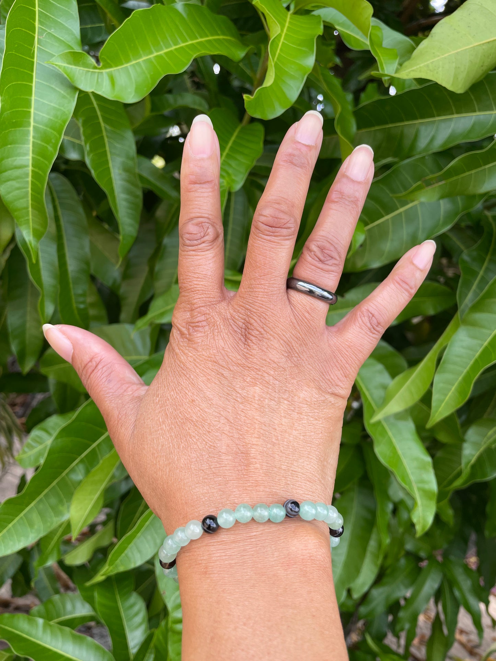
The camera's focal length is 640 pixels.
estimated depth of the leaf at x=399, y=445 (millimeters) = 383
the bracelet at x=244, y=517 z distance from camera (millimeters) = 255
longest extent of the ring at x=311, y=290 (millimeters) = 25
the ring at x=311, y=290 / the leaf at x=399, y=445 distance (millimeters) = 143
the ring at x=311, y=290 depth estimate (millimeters) = 290
